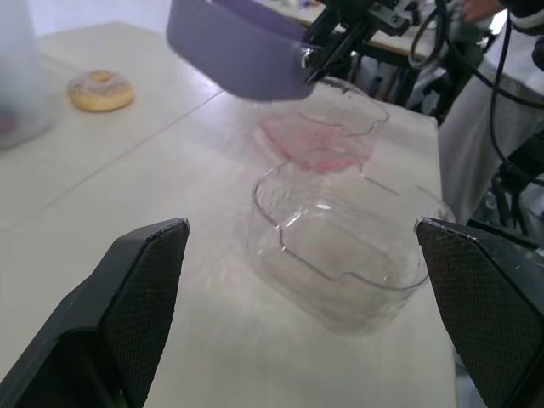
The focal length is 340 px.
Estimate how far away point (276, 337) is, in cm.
25.4
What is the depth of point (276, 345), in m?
0.249
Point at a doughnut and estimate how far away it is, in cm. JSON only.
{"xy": [100, 90], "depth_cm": 45.4}
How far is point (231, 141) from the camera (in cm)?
46.4
